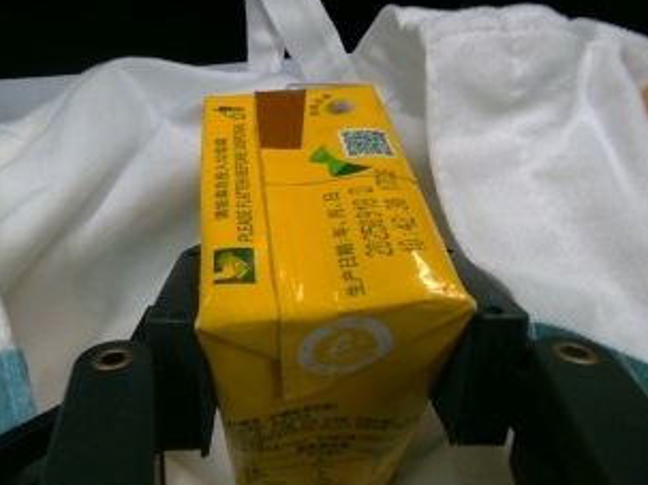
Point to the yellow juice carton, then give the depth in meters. (328, 276), 0.067 m
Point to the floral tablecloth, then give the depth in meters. I can't spot any floral tablecloth.
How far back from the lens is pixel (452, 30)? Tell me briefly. About 0.125 m from the camera.
